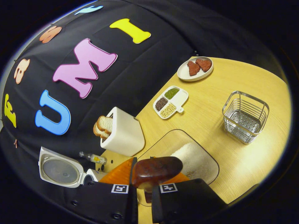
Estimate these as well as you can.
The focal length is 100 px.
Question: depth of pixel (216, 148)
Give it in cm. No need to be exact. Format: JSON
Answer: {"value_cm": 21}

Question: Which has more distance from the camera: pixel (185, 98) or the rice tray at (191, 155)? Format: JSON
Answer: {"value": "pixel (185, 98)"}

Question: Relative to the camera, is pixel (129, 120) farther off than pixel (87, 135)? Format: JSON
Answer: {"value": false}

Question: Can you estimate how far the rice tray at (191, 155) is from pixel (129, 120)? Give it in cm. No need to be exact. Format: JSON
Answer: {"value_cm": 31}

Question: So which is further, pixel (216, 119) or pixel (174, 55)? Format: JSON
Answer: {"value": "pixel (174, 55)"}

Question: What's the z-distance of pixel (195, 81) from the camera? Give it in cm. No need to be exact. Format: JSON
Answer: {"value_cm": 41}

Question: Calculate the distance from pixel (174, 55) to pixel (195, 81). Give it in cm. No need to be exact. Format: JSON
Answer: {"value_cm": 39}

